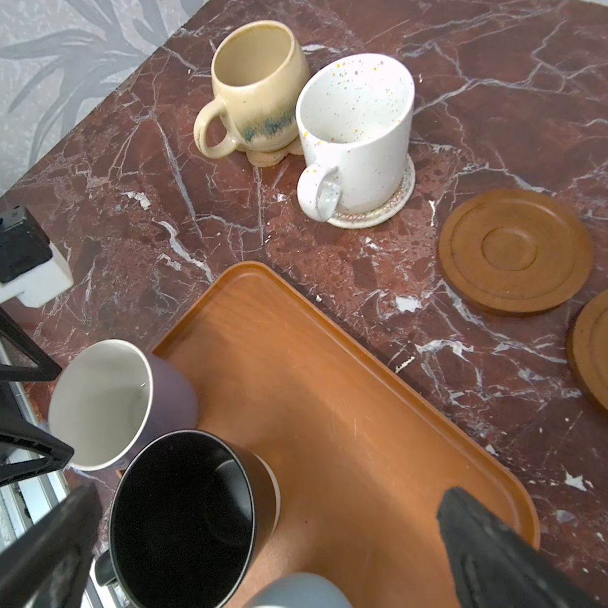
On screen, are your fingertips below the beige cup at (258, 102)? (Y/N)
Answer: Y
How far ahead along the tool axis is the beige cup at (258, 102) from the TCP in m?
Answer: 0.308m
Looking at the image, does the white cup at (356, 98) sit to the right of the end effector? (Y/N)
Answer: Y
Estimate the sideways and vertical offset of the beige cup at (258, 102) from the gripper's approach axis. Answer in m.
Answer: left: 0.001m, up: 0.102m
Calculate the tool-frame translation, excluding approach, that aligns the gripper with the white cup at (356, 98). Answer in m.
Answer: right: 0.087m, up: 0.105m
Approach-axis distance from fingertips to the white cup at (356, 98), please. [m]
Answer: 0.293m
